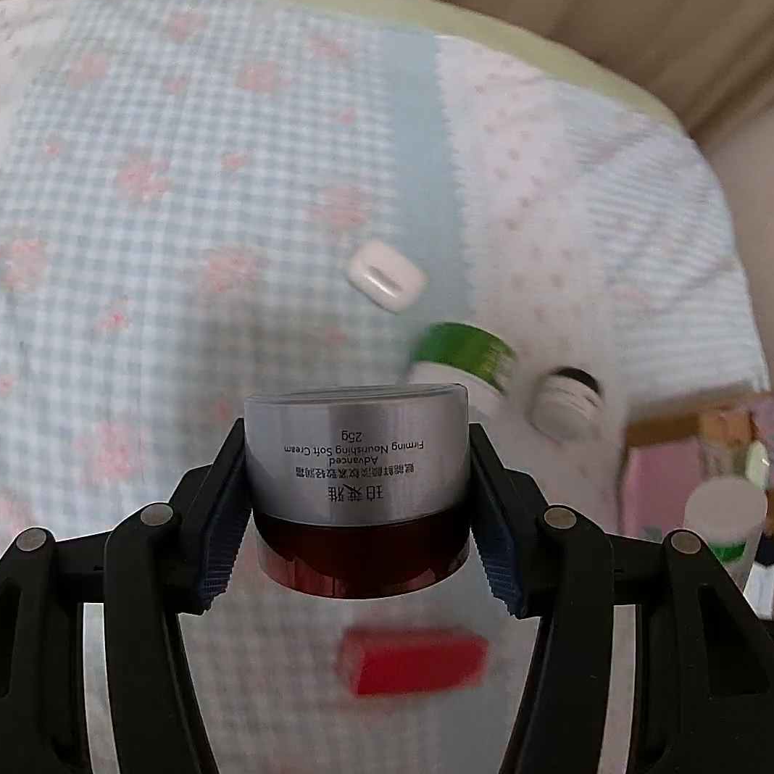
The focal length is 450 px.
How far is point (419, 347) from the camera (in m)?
0.337
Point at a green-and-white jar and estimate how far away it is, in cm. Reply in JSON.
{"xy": [462, 360], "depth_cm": 30.2}
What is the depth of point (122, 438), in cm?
27.6
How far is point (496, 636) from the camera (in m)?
0.295
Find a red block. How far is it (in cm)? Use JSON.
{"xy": [412, 662], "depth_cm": 24.7}
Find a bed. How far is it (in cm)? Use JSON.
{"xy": [71, 201], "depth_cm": 30.8}
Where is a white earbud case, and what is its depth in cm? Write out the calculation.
Location: (386, 277)
Edge pixels: (355, 251), (415, 300)
Size in the image = √((415 − 355)² + (300 − 251)²) = 77 px
Actual size ≈ 6.4 cm
Depth = focal length × actual size ÷ size in the image = 450 × 6.4 ÷ 77 = 37.4 cm
